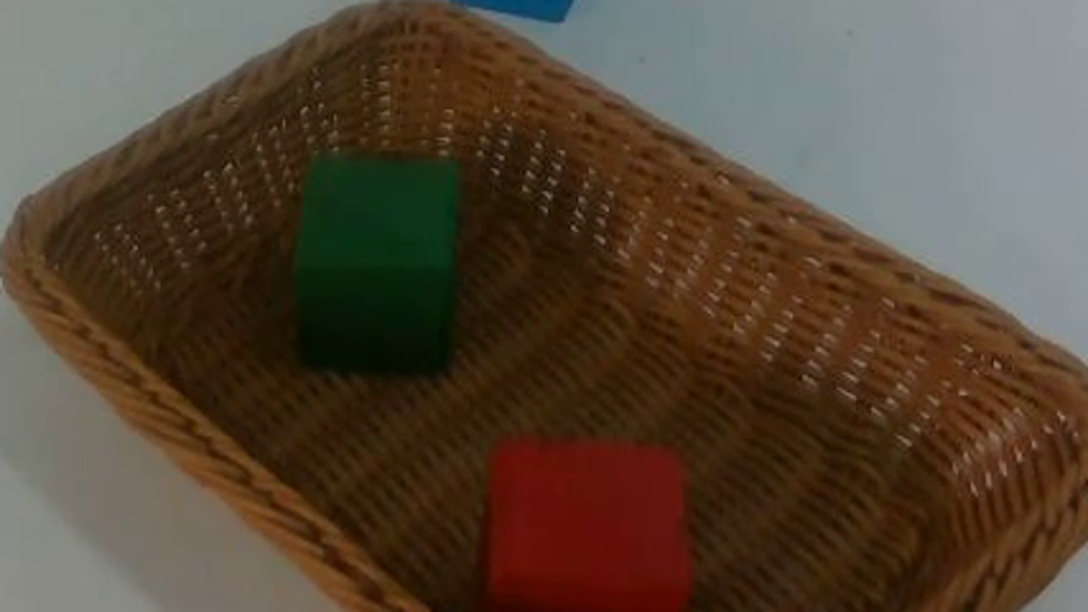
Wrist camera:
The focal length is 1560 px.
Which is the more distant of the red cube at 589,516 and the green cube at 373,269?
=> The green cube
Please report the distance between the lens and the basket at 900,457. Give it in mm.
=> 465 mm
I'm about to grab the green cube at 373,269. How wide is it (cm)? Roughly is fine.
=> 5 cm
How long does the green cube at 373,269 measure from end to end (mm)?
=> 68 mm
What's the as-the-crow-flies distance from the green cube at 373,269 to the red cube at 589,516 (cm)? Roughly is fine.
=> 11 cm
